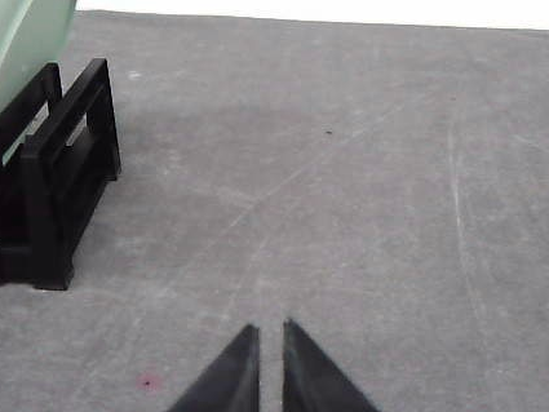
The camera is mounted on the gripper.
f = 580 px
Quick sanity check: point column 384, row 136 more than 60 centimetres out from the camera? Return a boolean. False
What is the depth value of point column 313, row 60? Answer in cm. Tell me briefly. Roughly 58.3 centimetres from the viewpoint.
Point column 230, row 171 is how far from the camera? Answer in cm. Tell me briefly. That's 39.9 centimetres.
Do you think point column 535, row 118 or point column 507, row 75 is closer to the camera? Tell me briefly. Point column 535, row 118, it seems.
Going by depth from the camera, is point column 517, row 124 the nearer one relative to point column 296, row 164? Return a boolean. False
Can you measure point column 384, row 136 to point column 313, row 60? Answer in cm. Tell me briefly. Straight line: 16.7 centimetres.
